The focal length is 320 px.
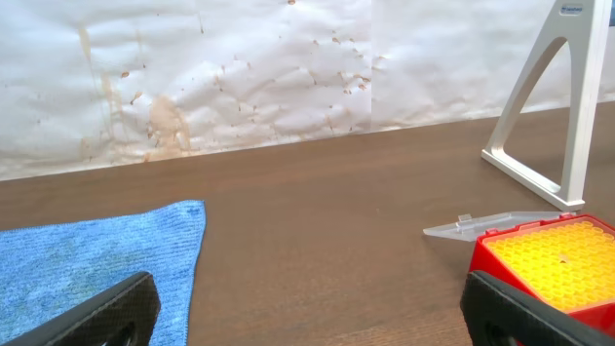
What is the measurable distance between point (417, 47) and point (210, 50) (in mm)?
382

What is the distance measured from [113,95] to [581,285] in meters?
0.632

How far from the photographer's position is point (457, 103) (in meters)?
0.669

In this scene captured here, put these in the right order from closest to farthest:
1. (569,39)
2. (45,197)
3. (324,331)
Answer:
(324,331) < (569,39) < (45,197)

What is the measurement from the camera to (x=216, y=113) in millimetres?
570

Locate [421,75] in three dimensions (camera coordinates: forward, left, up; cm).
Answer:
(62.7, -22.5, 19.2)

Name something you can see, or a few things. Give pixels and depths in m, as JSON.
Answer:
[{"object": "tip box", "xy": [556, 256], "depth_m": 0.261}, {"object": "pale wall", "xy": [241, 65], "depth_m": 0.547}]

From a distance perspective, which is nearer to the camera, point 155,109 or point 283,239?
point 283,239

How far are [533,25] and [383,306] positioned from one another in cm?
66.4

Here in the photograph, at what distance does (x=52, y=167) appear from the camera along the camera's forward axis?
1.783 ft

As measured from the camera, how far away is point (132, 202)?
0.457 metres

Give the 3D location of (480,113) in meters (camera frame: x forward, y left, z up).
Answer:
(0.691, -0.375, 0.129)

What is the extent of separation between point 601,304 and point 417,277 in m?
0.136

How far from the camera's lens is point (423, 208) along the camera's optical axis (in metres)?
0.416

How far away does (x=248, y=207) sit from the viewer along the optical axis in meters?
0.435

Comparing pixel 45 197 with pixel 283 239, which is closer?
pixel 283 239

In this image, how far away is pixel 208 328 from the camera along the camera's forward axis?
10.83 inches

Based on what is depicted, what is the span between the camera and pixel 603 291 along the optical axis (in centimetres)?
22.8
